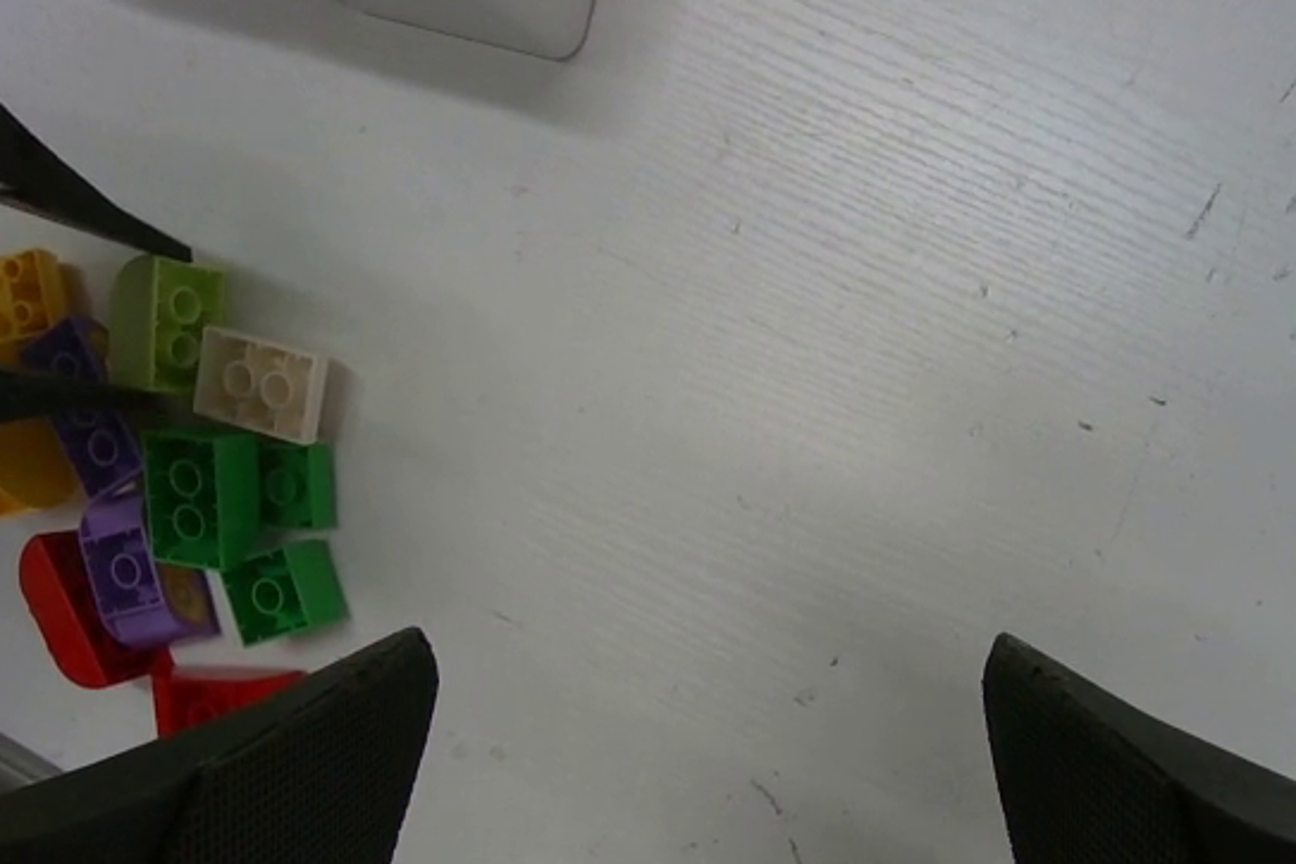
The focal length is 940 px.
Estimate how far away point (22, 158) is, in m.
0.26
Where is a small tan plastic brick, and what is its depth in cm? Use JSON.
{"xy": [263, 387], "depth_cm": 32.8}
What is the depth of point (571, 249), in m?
0.32
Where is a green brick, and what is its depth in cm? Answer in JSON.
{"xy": [201, 471], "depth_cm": 32.3}
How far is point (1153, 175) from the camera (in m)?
0.27
